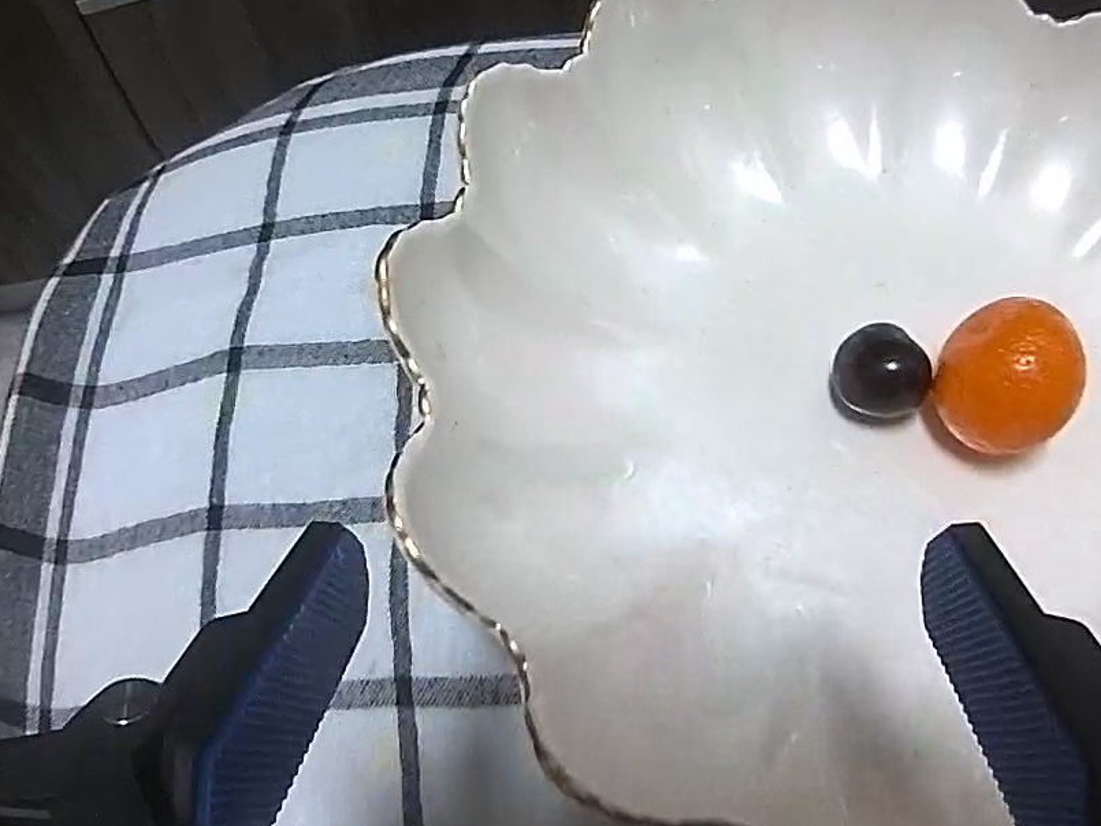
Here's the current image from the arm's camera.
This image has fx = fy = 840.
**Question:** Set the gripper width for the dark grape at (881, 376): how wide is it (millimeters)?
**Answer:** 27 millimeters.

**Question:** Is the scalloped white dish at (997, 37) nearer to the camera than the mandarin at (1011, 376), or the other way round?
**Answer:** The mandarin.

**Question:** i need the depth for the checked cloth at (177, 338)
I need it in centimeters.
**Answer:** 25.4 centimeters.

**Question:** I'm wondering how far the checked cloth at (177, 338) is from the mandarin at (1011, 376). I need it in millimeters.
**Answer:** 259 millimeters.

